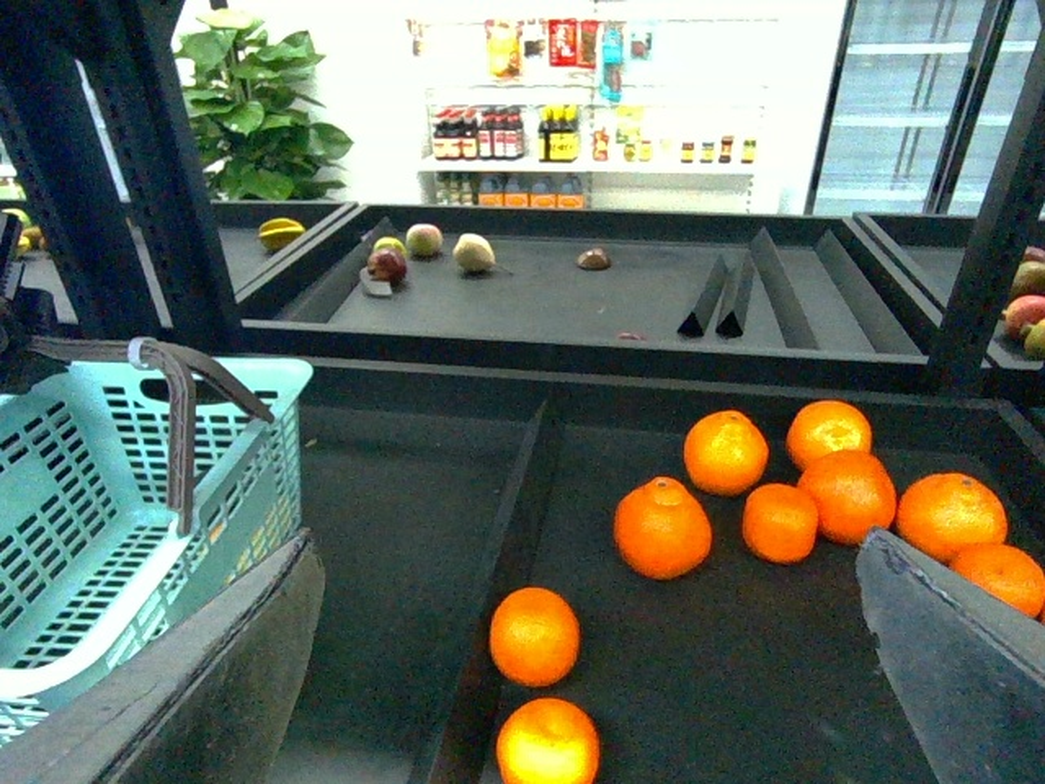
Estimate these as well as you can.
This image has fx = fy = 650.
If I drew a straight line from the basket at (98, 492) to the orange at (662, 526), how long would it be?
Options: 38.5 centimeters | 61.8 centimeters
61.8 centimeters
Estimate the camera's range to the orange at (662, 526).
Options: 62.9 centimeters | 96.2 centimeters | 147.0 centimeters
62.9 centimeters
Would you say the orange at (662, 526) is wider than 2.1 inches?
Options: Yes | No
Yes
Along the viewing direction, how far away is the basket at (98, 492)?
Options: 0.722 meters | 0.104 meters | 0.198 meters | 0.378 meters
0.722 meters
